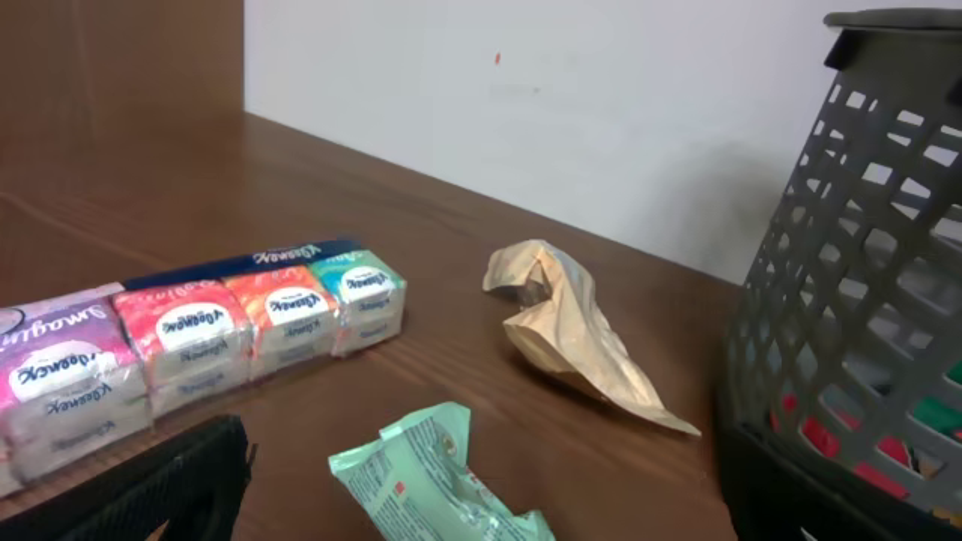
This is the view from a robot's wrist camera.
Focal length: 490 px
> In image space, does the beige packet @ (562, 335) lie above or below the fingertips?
Above.
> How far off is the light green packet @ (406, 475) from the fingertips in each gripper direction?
Left 37 millimeters, down 120 millimeters, forward 97 millimeters.
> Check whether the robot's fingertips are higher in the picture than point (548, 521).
Yes.
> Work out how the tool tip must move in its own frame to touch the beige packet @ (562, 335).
Right 55 millimeters, down 119 millimeters, forward 217 millimeters.
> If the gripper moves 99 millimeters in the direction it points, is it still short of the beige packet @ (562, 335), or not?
Yes.
